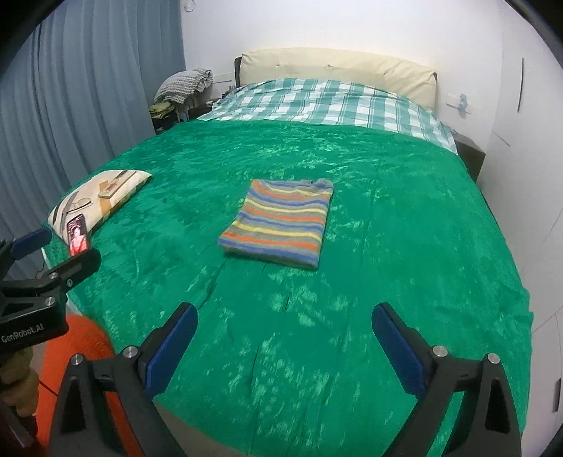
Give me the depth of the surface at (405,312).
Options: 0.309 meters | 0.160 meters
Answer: 0.309 meters
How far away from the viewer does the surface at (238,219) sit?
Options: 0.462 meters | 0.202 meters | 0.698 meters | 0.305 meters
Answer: 0.462 meters
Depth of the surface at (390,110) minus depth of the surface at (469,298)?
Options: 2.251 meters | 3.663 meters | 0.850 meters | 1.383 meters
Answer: 0.850 meters
